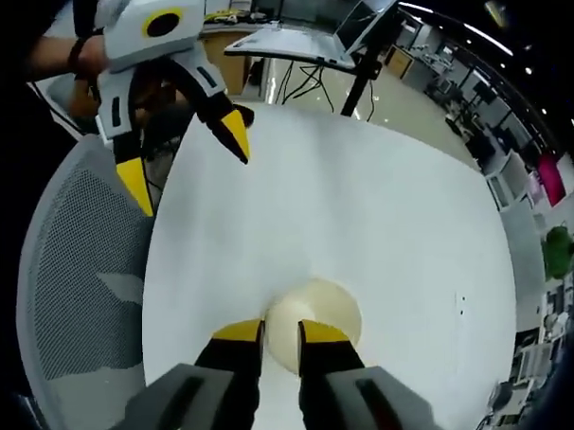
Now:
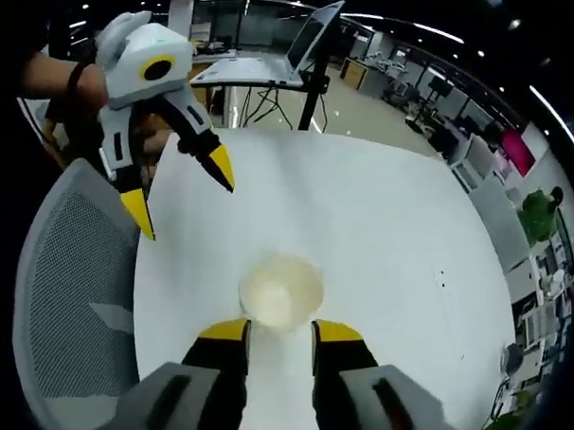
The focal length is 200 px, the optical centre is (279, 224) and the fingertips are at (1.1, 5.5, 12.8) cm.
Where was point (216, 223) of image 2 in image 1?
[238, 208]
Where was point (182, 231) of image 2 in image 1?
[199, 213]
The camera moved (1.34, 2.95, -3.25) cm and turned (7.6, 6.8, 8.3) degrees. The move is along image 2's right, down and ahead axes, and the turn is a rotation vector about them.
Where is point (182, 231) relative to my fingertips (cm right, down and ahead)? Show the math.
Same point in image 1: (199, 213)
Lens distortion: small
Corrected for the turn = (199, 213) rotated by (-7.6, -6.8, -8.3) degrees = (171, 254)
Disparity in y = 254 - 231 = 23 px
Pixels from centre = 254 - 224 = 30 px
Depth = (focal length · move down - pixels from centre · move ahead) / disparity = (200 · 2.95 - 30 · (-3.25)) / 23 = (590 - (-97.5)) / 23 = 687.5 / 23 = 29.9 cm
Right of the camera ≈ -15.8 cm
Down from the camera ≈ 1.2 cm
From the fingertips = (right, down, depth) - fingertips = (-15.8, 1.2, 29.9) - (1.1, 5.5, 12.8) = (-16.9, -4.3, 17.1) cm
Between the fingers? no
